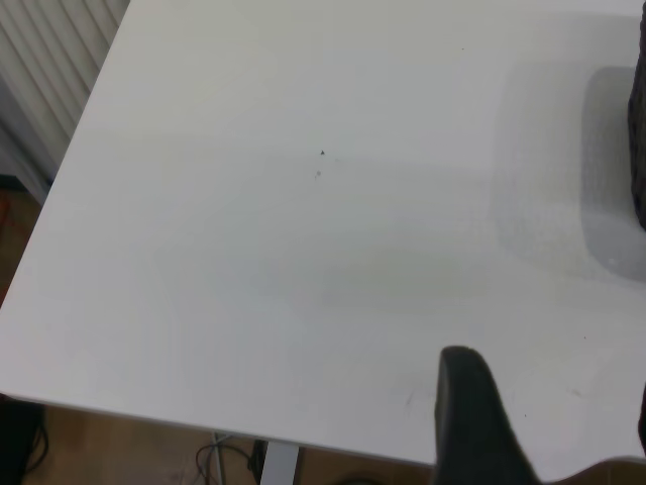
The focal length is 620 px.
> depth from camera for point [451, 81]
around 54.3cm
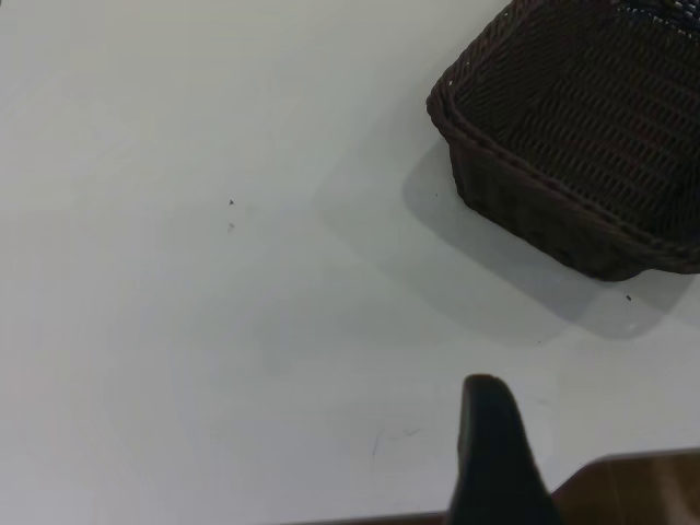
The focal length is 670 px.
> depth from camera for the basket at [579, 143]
around 51.1cm
